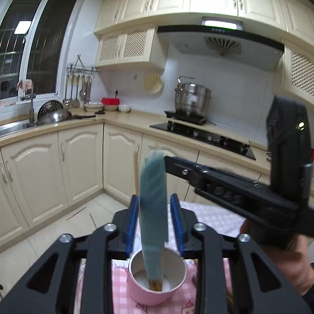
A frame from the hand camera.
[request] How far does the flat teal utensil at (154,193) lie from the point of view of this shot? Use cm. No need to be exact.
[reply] 12 cm
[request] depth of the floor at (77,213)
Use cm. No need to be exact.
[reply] 113 cm
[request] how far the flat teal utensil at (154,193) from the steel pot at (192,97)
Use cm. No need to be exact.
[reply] 101 cm
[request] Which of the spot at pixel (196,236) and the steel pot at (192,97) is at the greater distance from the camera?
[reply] The steel pot at (192,97)
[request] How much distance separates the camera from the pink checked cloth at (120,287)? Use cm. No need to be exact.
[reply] 19 cm
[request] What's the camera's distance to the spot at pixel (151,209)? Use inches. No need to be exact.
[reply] 5 in
